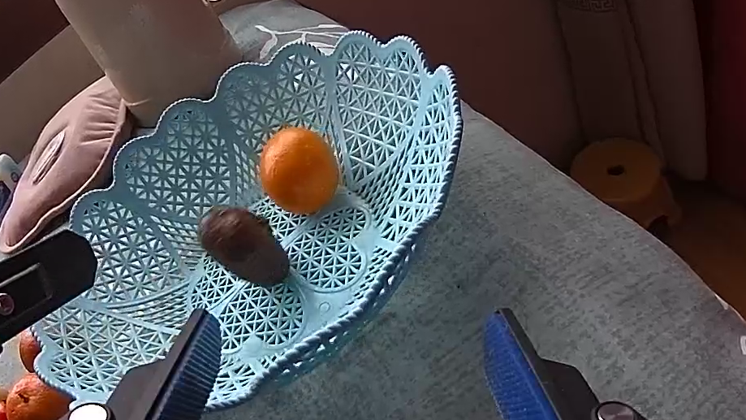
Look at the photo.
Which image half, left or right, should the arm drop a lid in so it shares a side with the dark brown avocado at (x=243, y=254)?
(A) right
(B) left
B

Which fits the blank to make this true, closer to or farther from: 'the cream thermos at (x=133, y=8) is ___ the camera than the dark brown avocado at (x=243, y=254)'?
(A) farther from
(B) closer to
A

If you stood where the camera is, facing the same way, which way, left or right, would you turn your head to look straight at the dark brown avocado at (x=243, y=254)?
(A) left
(B) right
A

To make the cream thermos at (x=133, y=8) as far from the camera as the dark brown avocado at (x=243, y=254), which way would the cream thermos at (x=133, y=8) need to move, toward the camera or away from the camera?
(A) toward the camera
(B) away from the camera
A

Viewed in portrait after a clockwise quarter-turn, does the cream thermos at (x=133, y=8) lie toward the bottom or top?
(A) top
(B) bottom
A

